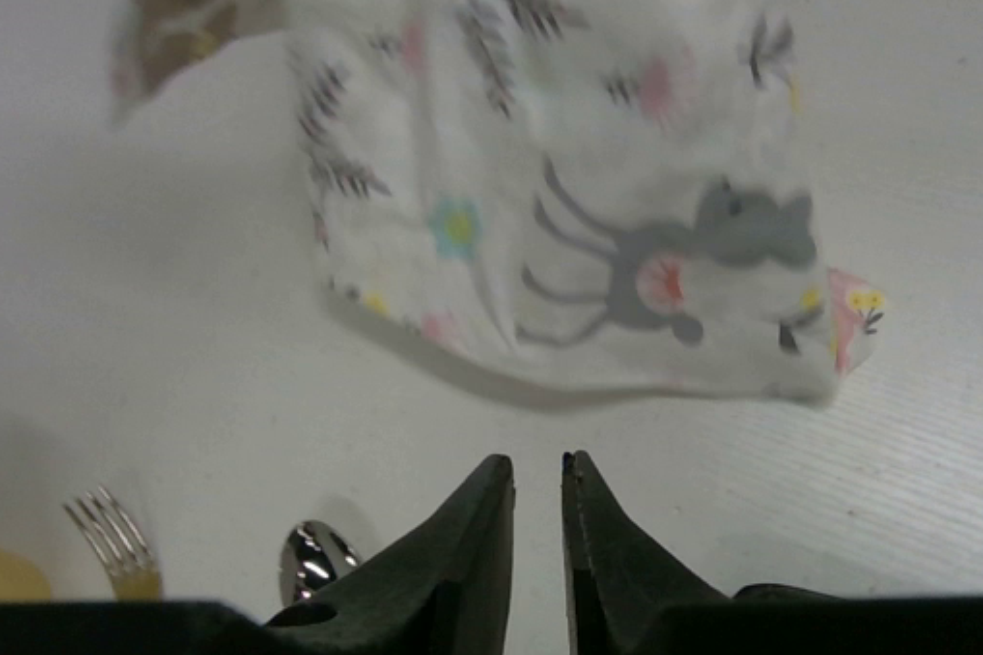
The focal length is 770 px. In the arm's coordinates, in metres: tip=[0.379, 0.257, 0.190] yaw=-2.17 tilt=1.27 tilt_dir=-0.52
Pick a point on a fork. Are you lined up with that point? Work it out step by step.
Fork: at (112, 530)
Going straight down, the gripper lands at: (650, 576)
Gap right in the image ≈ -0.250 m
Gap up in the image ≈ 0.029 m
Image right, in the arm's axes = (cos(yaw), sin(yaw)) = (cos(-2.17), sin(-2.17)) = (-0.564, -0.826)
Image up, in the arm's axes = (-sin(yaw), cos(yaw)) = (0.826, -0.564)
Move = gap right * image right + gap up * image up = -0.250 * (-0.564, -0.826) + 0.029 * (0.826, -0.564) = (0.165, 0.190) m
Target = tip + move = (0.379, 0.257) + (0.165, 0.190) = (0.544, 0.447) m
Distance to move = sqrt(0.165^2 + 0.190^2) = 0.252 m
Lined up (within 0.02 m)? 0.252 >= 0.02, so no
